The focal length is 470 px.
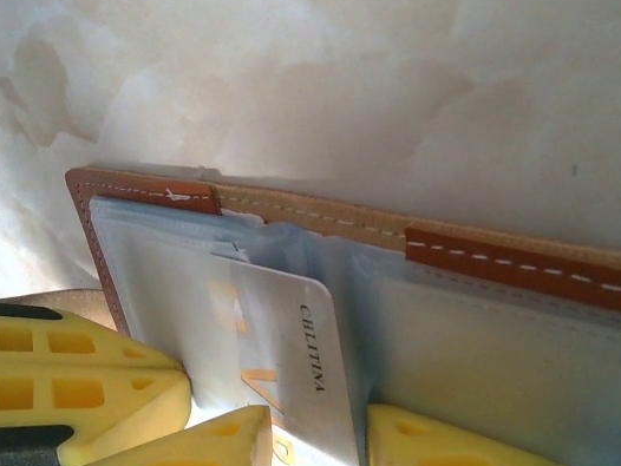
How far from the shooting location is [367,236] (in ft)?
0.251

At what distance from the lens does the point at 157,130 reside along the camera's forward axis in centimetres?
10.2

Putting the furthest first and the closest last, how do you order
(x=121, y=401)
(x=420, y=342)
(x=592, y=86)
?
1. (x=121, y=401)
2. (x=420, y=342)
3. (x=592, y=86)

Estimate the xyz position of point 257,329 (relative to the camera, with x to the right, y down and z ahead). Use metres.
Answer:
(-0.010, 0.019, 0.091)

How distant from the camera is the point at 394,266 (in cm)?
7.4

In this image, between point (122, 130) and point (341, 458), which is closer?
point (341, 458)

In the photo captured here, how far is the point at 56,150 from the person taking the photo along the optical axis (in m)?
0.133

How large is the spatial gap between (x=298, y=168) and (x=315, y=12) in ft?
0.083

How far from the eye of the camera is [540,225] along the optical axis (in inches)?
2.44

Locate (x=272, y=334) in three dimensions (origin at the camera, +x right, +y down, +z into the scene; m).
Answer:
(-0.007, 0.019, 0.089)

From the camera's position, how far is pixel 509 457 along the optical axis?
6.7 cm

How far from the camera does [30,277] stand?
0.625ft

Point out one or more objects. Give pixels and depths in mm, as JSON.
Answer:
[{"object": "whitish credit card", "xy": [299, 341], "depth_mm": 84}]

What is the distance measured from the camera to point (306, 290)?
0.079m

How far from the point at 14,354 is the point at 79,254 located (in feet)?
0.182

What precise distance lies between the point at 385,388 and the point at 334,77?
0.055m

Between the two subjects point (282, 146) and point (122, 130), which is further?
point (122, 130)

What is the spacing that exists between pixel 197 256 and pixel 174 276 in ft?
0.042
